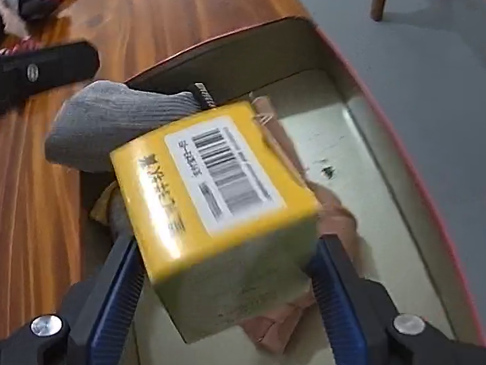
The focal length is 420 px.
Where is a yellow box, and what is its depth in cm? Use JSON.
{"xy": [225, 222], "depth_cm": 9.0}
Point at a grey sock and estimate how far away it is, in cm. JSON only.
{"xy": [104, 115], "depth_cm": 21.8}
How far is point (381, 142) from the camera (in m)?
0.23
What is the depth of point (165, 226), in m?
0.09
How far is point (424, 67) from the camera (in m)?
1.20
